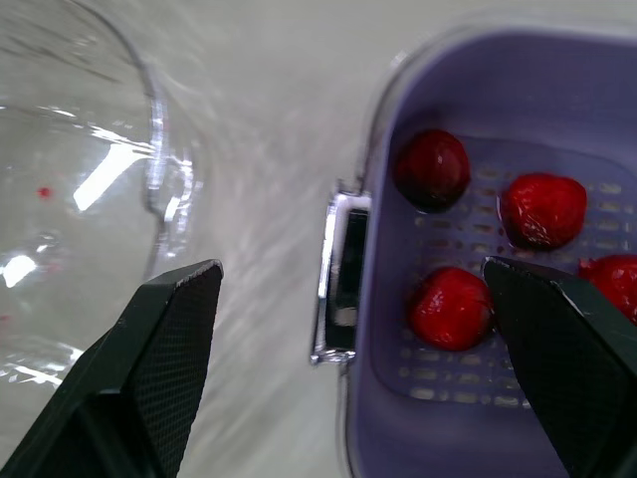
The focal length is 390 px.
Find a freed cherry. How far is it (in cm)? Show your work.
Location: (432, 171)
Edge pixels: (406, 197), (461, 143)
Apparent size = sqrt((461 - 406)^2 + (197 - 143)^2) = 77 px
True size: about 2.9 cm
Distance = focal length * true size / apparent size = 390 * 2.9 / 77 = 14.7 cm
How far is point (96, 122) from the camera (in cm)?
17.5
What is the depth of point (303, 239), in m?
0.174
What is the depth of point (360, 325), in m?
0.108
